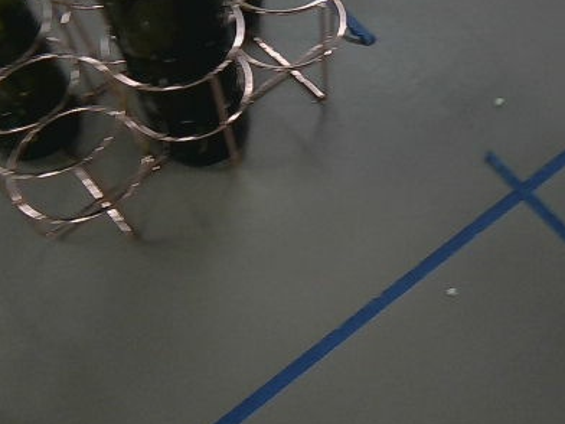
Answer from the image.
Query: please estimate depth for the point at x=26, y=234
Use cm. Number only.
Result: 51.4
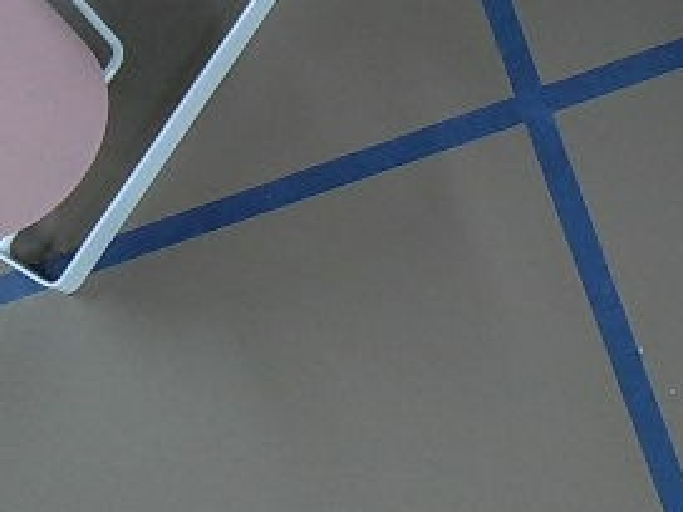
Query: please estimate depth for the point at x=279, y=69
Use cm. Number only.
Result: 41.2
